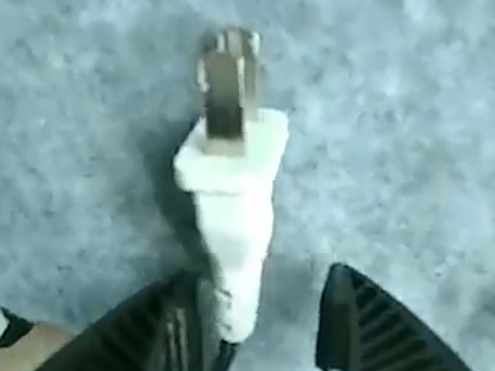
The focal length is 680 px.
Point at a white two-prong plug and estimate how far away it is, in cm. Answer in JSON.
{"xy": [229, 159], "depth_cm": 10.6}
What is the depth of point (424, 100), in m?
0.11
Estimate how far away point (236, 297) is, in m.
0.12
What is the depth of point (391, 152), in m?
0.11
